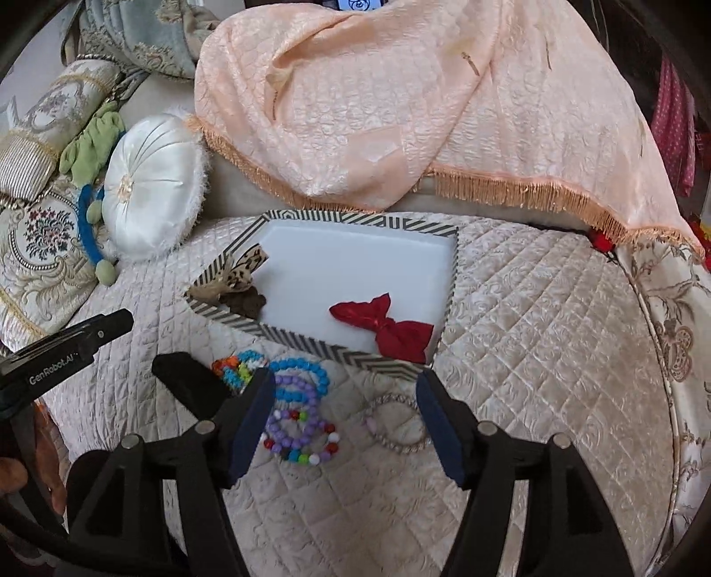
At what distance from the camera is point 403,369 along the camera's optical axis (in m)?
0.227

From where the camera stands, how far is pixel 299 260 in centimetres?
39.4

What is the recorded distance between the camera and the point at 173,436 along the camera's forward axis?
223mm

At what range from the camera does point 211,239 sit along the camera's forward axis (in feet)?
1.698

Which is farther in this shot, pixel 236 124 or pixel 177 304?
pixel 236 124

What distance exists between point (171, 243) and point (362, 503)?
57.7cm

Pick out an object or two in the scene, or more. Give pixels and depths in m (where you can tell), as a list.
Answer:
- striped tray (355, 352): 0.234 m
- quilted cover (533, 310): 0.269 m
- red bow (391, 321): 0.270 m
- pale beaded bracelet (395, 426)

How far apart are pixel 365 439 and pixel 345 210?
0.402 m

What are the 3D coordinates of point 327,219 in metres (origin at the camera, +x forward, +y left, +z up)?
(0.424, 0.026, 0.136)

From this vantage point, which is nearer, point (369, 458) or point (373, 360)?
point (369, 458)

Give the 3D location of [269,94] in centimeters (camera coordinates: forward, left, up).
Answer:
(37.9, 13.7, 38.5)

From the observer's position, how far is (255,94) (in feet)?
1.190

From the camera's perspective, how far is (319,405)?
0.238 meters

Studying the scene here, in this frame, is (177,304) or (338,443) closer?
(338,443)

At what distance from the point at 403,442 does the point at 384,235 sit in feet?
0.968

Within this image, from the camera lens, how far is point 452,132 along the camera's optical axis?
0.335m

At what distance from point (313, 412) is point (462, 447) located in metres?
0.172

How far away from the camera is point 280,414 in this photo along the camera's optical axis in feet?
0.757
